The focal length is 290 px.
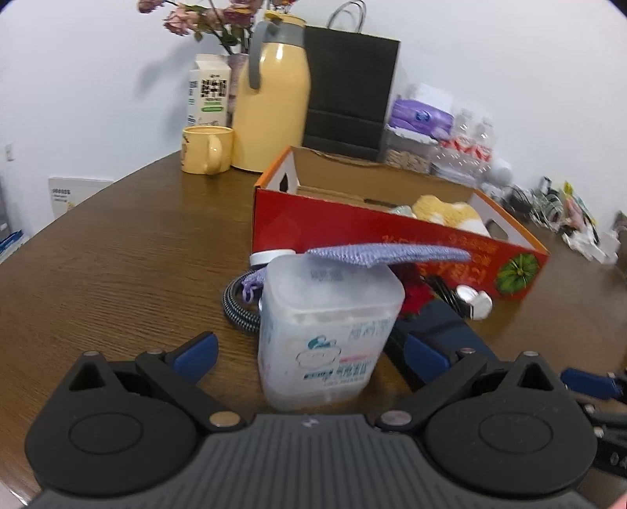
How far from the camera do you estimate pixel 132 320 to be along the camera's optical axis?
18.6 centimetres

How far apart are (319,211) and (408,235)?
8.3 centimetres

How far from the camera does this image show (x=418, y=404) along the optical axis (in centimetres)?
6.6

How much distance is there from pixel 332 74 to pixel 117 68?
683mm

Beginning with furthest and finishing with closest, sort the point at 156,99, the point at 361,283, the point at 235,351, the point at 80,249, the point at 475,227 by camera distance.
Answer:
the point at 156,99
the point at 475,227
the point at 80,249
the point at 235,351
the point at 361,283

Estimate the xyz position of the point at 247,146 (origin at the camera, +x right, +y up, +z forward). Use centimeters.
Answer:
(-11.6, 20.9, 49.0)

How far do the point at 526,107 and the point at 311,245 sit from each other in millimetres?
805

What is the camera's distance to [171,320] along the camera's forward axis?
0.196 meters

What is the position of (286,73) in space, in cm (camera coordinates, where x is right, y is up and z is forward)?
(-4.3, 32.4, 42.6)

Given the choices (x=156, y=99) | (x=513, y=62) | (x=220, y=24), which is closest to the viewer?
(x=220, y=24)

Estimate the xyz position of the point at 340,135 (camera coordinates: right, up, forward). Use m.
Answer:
(0.063, 0.279, 0.600)

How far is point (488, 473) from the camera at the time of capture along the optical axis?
0.121ft

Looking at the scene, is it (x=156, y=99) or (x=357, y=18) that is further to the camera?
(x=156, y=99)

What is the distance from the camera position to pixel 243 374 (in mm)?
171

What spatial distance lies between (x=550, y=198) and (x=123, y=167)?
4.405ft

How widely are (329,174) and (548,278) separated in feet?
1.341

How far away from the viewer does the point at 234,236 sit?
0.312 m

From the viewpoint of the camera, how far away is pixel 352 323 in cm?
12.2

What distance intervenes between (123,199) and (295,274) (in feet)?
1.185

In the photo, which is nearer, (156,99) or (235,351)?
(235,351)

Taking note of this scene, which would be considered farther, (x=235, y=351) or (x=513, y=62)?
(x=513, y=62)

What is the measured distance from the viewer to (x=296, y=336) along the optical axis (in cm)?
11.8

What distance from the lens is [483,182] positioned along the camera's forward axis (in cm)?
69.3
